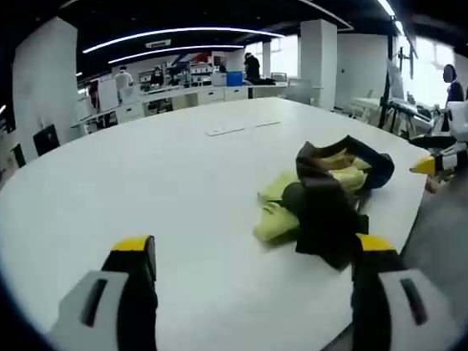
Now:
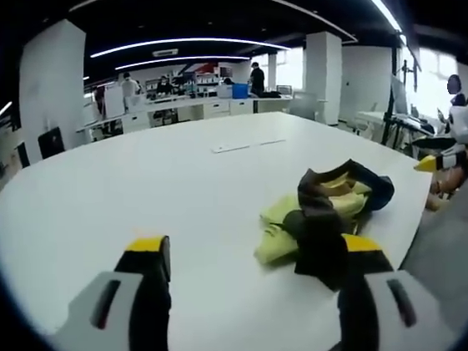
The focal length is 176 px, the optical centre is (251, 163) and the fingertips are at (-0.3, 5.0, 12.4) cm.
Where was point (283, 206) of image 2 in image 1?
[281, 181]
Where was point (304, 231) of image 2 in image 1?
[306, 203]
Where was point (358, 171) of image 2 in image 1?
[357, 147]
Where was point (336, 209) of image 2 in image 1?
[337, 181]
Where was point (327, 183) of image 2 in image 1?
[326, 158]
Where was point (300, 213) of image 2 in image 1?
[300, 185]
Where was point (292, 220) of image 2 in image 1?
[291, 193]
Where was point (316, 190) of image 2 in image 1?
[315, 163]
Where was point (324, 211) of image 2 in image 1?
[324, 182]
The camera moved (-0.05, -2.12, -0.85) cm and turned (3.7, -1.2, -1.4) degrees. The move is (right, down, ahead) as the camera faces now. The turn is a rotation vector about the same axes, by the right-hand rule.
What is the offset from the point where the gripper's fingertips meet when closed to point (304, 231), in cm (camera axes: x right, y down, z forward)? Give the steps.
Same point in image 1: (306, 203)
Lens distortion: too large to triangulate
Estimated depth ≈ 18.7 cm
Right of the camera ≈ 6.2 cm
Down from the camera ≈ 7.9 cm
From the fingertips = (right, down, depth) − fingertips = (6.2, 7.9, 18.7) − (-0.3, 5.0, 12.4) = (6.5, 2.9, 6.3) cm
Between the fingers? no
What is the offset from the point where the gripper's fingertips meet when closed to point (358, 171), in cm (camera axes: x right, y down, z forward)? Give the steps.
Same point in image 1: (357, 147)
Lens distortion: too large to triangulate
Estimated depth ≈ 28.8 cm
Right of the camera ≈ 20.2 cm
Down from the camera ≈ 1.5 cm
From the fingertips = (right, down, depth) − fingertips = (20.2, 1.5, 28.8) − (-0.3, 5.0, 12.4) = (20.5, -3.5, 16.4) cm
Between the fingers? no
